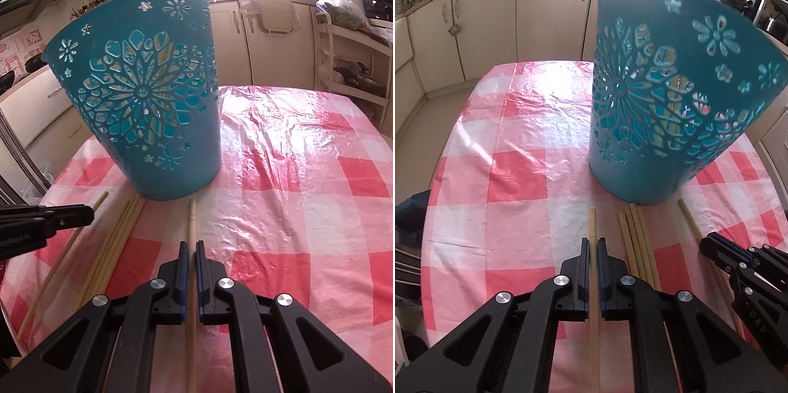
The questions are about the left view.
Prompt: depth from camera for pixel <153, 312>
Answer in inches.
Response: Around 2.5 inches.

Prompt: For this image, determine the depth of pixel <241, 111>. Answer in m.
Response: 0.252 meters.

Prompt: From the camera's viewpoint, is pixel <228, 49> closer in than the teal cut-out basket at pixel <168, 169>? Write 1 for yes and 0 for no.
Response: 0

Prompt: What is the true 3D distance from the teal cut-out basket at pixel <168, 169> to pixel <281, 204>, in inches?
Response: Approximately 3.7 inches.

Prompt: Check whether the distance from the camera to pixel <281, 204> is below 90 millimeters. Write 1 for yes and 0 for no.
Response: 0

